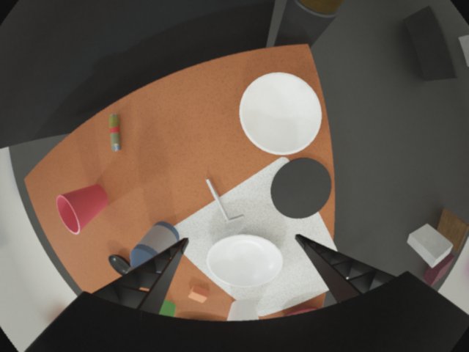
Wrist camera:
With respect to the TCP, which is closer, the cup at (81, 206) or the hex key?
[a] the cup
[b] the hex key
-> [b] the hex key
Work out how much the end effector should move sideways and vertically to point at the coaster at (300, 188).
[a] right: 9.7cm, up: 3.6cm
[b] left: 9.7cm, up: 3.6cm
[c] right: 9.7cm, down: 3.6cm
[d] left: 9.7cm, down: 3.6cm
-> [a] right: 9.7cm, up: 3.6cm
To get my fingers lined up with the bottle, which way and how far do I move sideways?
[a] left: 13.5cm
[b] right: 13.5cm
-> [a] left: 13.5cm
